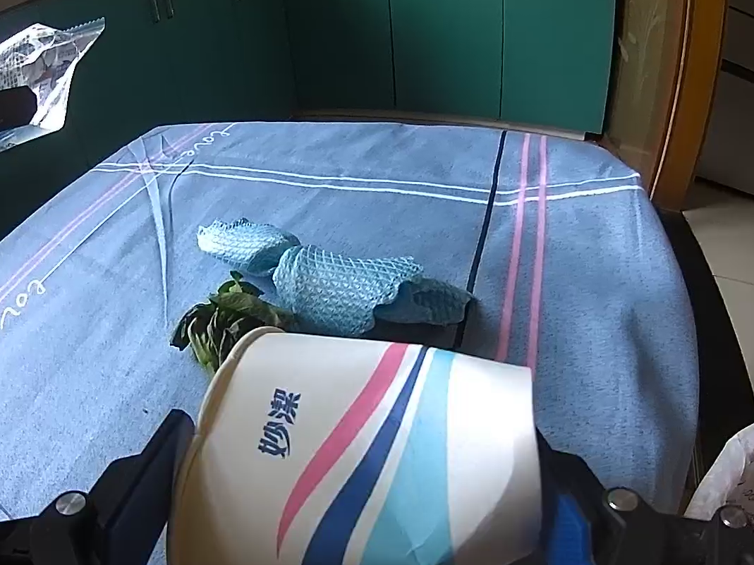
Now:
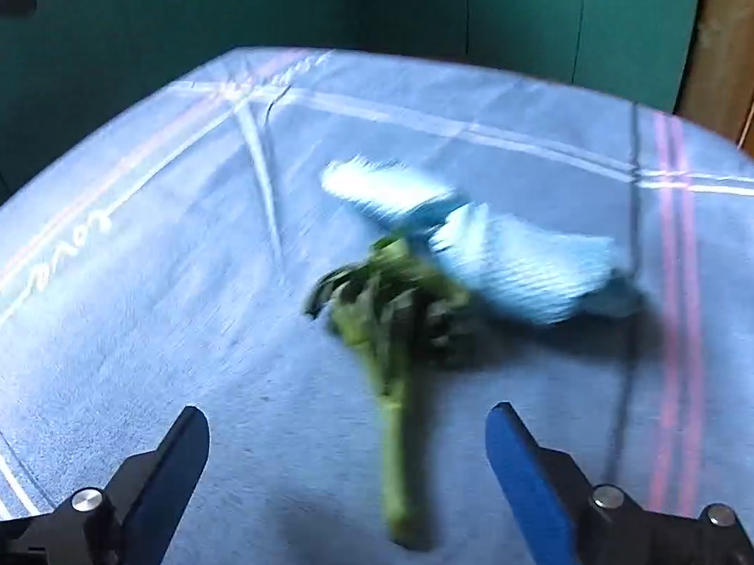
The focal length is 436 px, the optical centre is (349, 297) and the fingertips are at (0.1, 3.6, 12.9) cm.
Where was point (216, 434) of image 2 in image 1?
[111, 440]
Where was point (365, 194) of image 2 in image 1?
[222, 248]
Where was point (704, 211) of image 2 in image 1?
[557, 217]
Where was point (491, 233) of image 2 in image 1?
[304, 267]
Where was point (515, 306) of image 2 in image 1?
[328, 322]
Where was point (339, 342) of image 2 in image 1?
[198, 366]
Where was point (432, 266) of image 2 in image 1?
[254, 298]
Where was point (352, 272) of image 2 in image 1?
[199, 310]
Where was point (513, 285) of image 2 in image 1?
[323, 305]
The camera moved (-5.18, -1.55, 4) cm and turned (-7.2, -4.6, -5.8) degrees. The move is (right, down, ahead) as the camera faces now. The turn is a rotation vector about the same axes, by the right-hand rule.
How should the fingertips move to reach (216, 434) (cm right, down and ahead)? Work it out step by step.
Same point in image 1: (111, 440)
Lens distortion: too large to triangulate
Depth by eye ≈ 14.2 cm
Right of the camera ≈ -4.6 cm
Down from the camera ≈ 4.8 cm
Offset = (right, down, depth) − fingertips = (-4.6, 4.8, 14.2) − (0.1, 3.6, 12.9) = (-4.7, 1.2, 1.3) cm
Between the fingers? maybe
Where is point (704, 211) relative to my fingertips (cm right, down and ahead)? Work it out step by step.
Same point in image 1: (557, 217)
Lens distortion: too large to triangulate
Depth by eye ≈ 18.8 cm
Right of the camera ≈ 20.8 cm
Down from the camera ≈ -5.0 cm
Offset = (right, down, depth) − fingertips = (20.8, -5.0, 18.8) − (0.1, 3.6, 12.9) = (20.7, -8.6, 5.9) cm
Between the fingers? no
